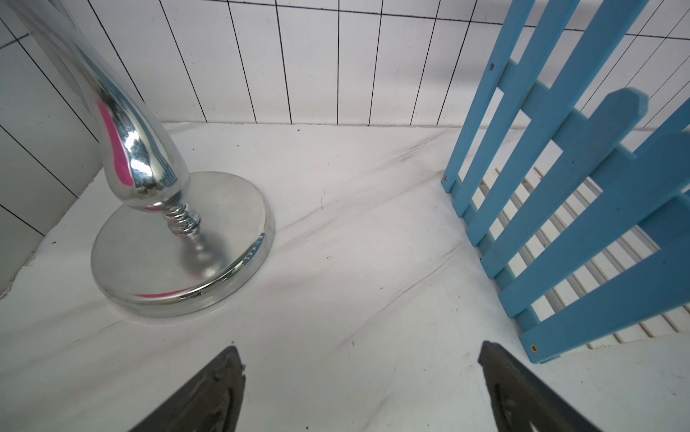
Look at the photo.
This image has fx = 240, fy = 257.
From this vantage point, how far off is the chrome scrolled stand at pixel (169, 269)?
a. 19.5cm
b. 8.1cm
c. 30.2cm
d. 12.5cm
a
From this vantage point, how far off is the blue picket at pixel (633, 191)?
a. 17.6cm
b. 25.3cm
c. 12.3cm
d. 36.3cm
c
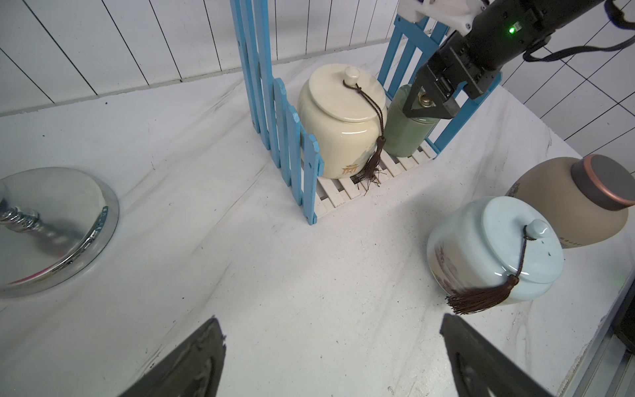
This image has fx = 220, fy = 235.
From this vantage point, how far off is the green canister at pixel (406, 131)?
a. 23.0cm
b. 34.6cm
b
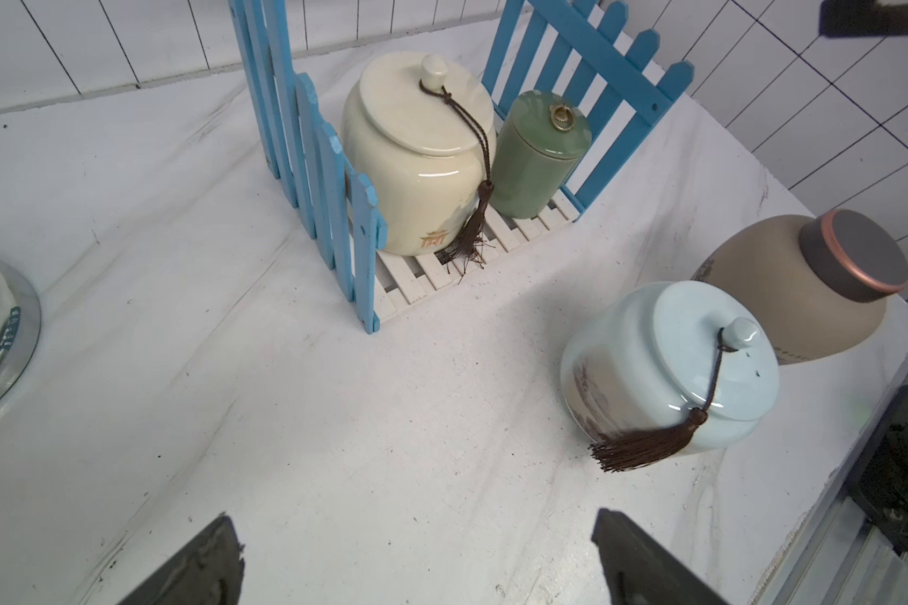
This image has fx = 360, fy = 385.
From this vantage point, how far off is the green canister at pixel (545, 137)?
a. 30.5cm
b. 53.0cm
a
